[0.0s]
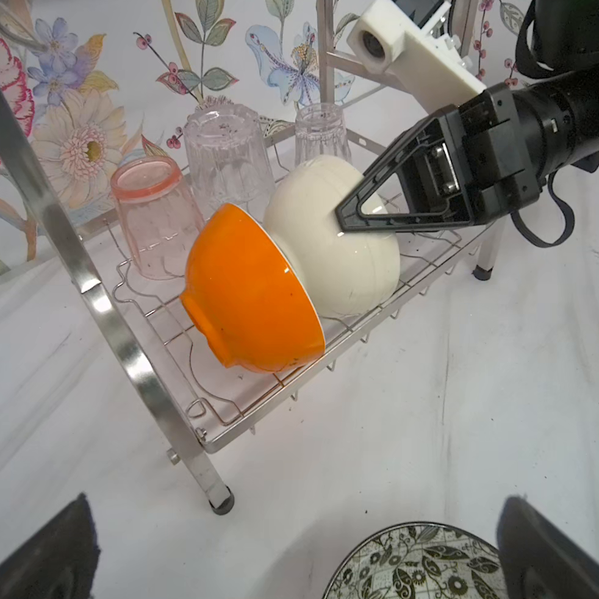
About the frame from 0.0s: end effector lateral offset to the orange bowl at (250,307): left by 0.024m
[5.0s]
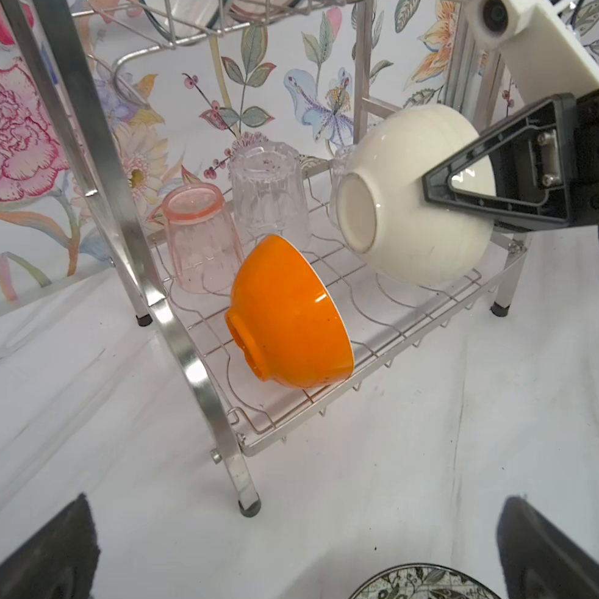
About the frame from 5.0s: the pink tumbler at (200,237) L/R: left
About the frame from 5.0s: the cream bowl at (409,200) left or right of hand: right
